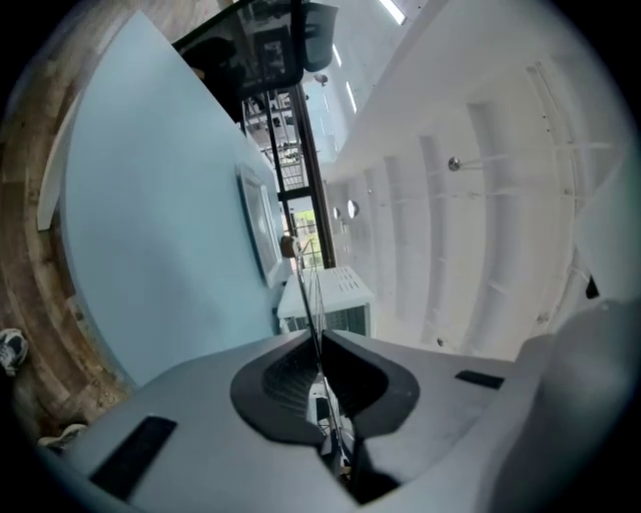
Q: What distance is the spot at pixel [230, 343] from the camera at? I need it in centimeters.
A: roughly 18 centimeters
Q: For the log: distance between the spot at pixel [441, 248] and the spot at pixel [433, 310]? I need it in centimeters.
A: roughly 161 centimeters
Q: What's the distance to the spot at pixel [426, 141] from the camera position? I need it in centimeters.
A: roughly 233 centimeters
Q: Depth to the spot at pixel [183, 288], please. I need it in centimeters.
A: roughly 13 centimeters
